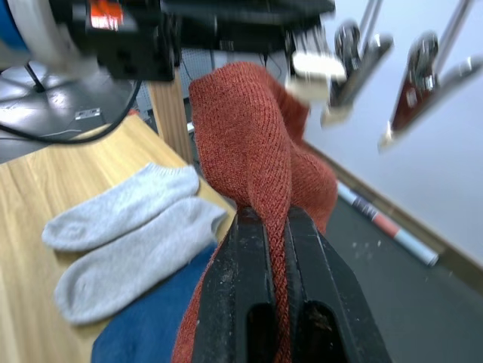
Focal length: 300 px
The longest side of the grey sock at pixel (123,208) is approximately 19.5cm.
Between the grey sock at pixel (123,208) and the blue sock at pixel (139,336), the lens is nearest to the blue sock.
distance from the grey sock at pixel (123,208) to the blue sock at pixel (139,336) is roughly 16.0cm
